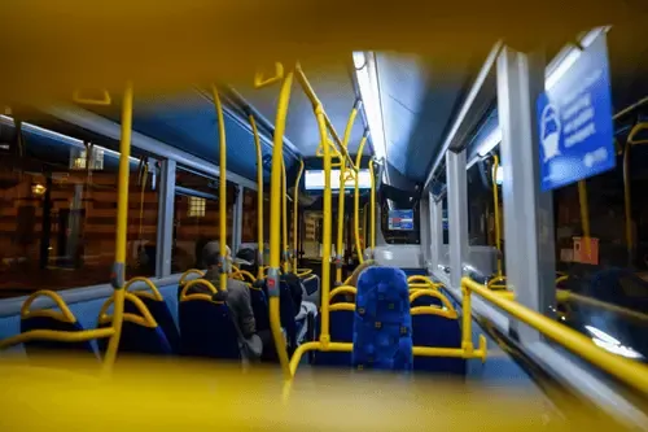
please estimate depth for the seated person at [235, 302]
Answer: 3.225 m
